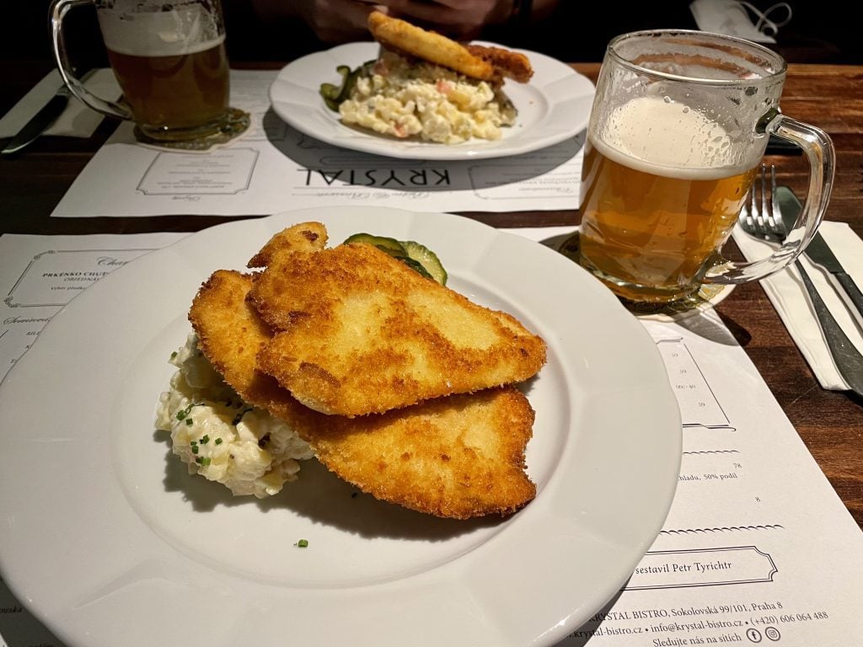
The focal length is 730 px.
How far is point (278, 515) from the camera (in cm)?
32.6
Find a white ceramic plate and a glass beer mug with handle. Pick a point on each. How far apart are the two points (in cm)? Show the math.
White ceramic plate: pixel (533, 104), depth: about 62.4 cm
Glass beer mug with handle: pixel (685, 163), depth: about 39.2 cm
Offset in the image plane: about 11.1 cm
Depth offset = 62.4 - 39.2 = 23.2 cm
Total distance = sqrt(offset in the image plane^2 + depth offset^2) = sqrt(11.1^2 + 23.2^2) = 25.7 cm
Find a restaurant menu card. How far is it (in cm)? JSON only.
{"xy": [310, 173], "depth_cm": 54.7}
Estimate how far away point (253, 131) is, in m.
0.59
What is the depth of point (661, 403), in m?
0.34
